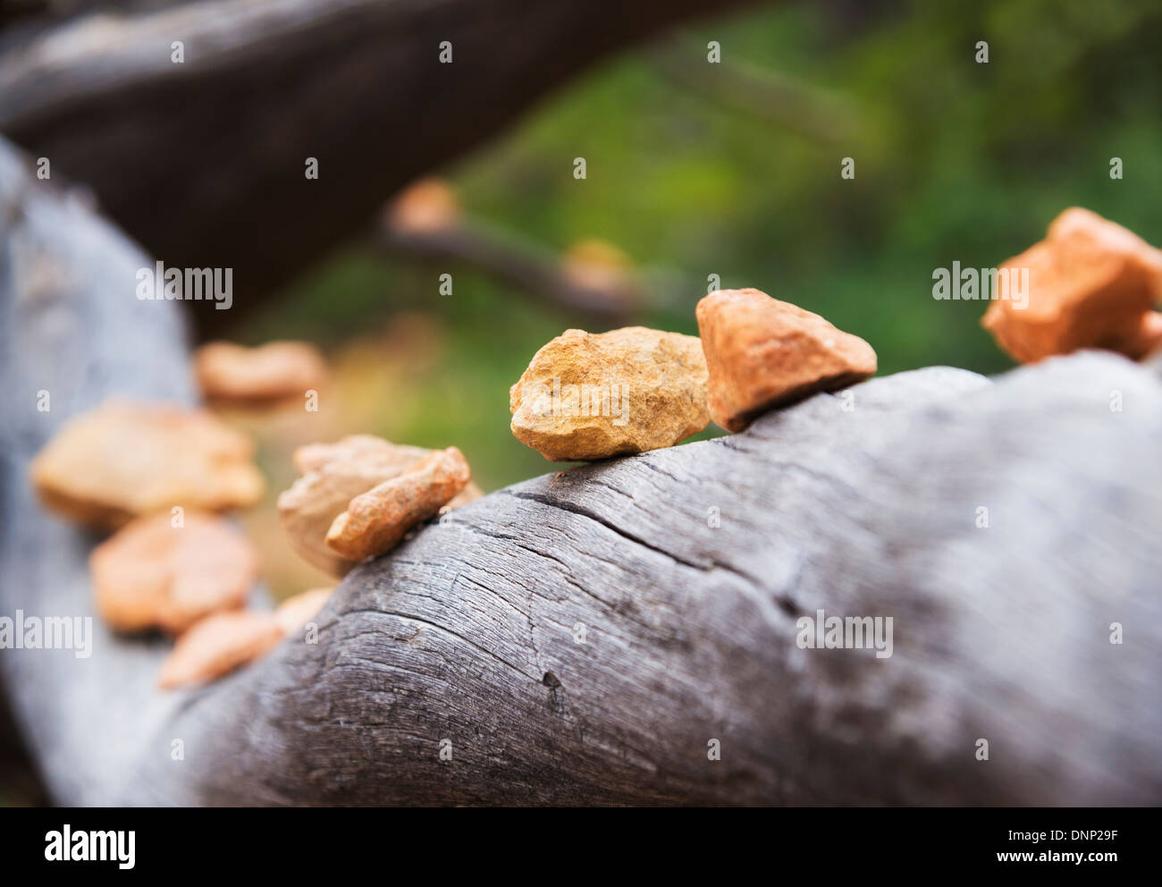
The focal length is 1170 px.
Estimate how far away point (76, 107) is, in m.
0.397
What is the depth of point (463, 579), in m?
0.209
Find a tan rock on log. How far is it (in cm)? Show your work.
Position in the image: (144, 465)
Opposite edges: (30, 469), (251, 460)
Apparent span = √((251 − 30)² + (469 − 460)²) = 221 px
Real span ≈ 6.0 cm
Depth = focal length × real span / apparent span = 1170 × 6.0 / 221 = 31.8 cm
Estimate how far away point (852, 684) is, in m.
0.163
